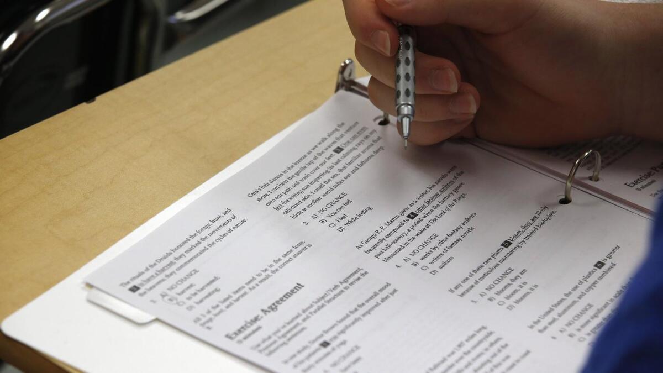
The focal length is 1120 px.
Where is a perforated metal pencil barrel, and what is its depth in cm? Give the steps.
Position in the image: (405, 79)
Edge pixels: (405, 25), (405, 138)
Span in the image = 138 - 25 = 113 px
Actual span ~ 5.5 cm
Depth = focal length * actual span / span in the image = 1120 * 5.5 / 113 = 54.5 cm
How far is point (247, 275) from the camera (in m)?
0.488
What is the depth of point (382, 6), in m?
0.549
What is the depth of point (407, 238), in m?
0.511
